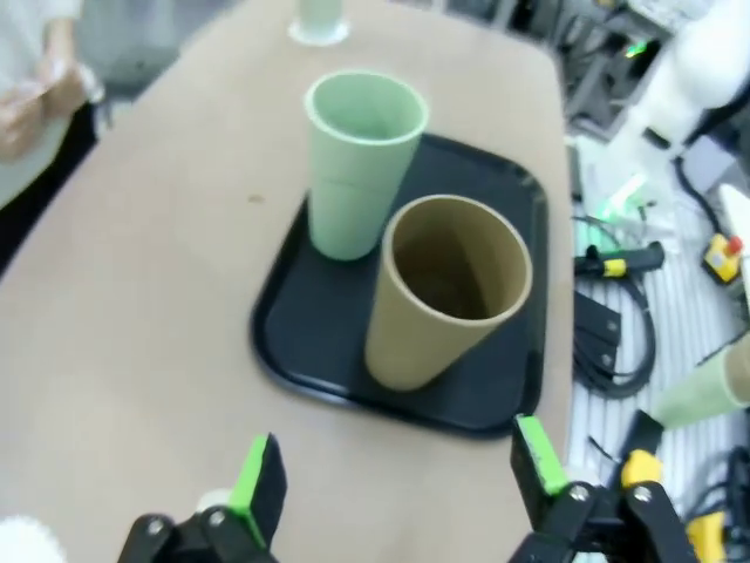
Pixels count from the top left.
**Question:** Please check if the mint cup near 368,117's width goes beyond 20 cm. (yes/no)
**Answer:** No.

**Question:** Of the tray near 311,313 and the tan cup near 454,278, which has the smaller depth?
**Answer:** The tan cup.

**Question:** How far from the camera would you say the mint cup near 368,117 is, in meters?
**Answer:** 0.331 m.

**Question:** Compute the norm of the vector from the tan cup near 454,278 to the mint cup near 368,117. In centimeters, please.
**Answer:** 14.8 cm.

